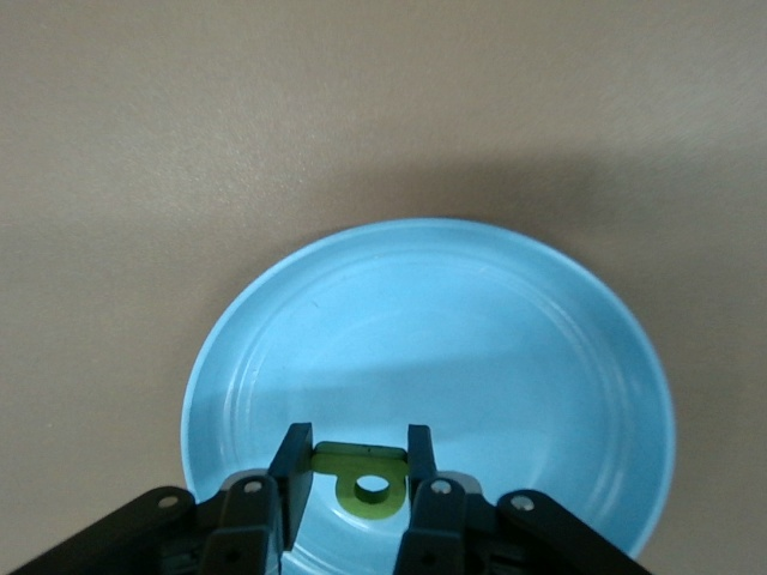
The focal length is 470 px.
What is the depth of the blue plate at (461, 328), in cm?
18.1
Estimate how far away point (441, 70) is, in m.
0.18
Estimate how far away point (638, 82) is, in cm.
17.7
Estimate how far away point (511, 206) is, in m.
0.19
